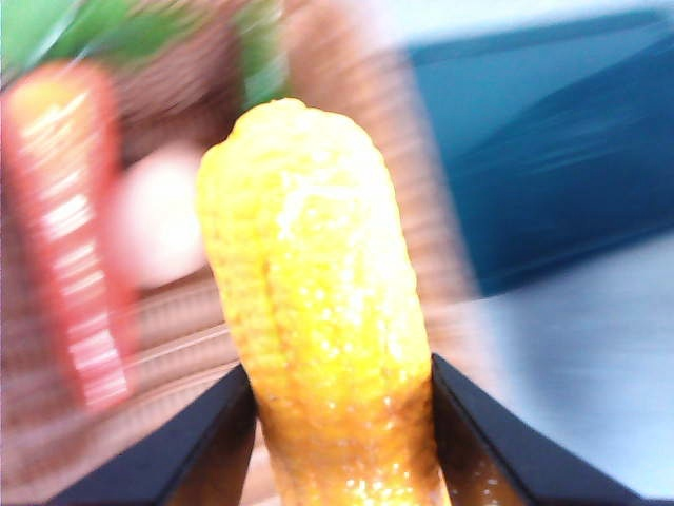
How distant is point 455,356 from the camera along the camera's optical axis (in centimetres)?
21.7

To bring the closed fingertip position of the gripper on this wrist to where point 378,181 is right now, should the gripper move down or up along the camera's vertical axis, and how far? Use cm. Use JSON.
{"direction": "up", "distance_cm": 4.5}

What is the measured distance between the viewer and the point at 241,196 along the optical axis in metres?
0.096

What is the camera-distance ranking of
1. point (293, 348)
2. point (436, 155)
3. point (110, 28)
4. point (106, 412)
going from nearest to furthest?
point (293, 348) < point (110, 28) < point (106, 412) < point (436, 155)

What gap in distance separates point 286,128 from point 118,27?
5.72 inches

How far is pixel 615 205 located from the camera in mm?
317

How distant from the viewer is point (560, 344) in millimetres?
299

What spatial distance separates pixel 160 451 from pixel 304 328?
0.109 ft

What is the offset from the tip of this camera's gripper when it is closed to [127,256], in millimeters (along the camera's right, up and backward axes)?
(-97, 28, -90)

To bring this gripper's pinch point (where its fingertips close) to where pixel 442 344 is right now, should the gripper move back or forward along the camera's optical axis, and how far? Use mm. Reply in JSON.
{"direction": "forward", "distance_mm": 93}

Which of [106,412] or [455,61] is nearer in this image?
[106,412]

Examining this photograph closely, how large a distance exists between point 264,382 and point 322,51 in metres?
0.175

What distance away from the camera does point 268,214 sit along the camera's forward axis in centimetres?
9.5

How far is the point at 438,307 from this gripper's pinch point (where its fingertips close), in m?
0.105

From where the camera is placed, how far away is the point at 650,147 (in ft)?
1.084

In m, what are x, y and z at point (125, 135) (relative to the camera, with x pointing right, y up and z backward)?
(-0.104, 0.056, -0.228)

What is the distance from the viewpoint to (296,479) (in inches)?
4.16

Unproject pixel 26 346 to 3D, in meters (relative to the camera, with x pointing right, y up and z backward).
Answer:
(-0.129, -0.038, -0.194)

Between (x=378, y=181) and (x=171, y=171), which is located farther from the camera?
(x=171, y=171)

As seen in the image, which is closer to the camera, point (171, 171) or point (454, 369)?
point (454, 369)

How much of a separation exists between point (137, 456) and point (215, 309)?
0.550ft

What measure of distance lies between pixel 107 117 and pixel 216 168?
130mm

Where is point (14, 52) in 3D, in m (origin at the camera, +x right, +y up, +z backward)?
(-0.129, 0.079, -0.186)

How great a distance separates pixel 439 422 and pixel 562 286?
0.761 feet

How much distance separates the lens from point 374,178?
0.104m

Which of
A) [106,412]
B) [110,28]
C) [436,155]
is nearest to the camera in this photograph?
[110,28]

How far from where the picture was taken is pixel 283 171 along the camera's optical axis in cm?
9.6
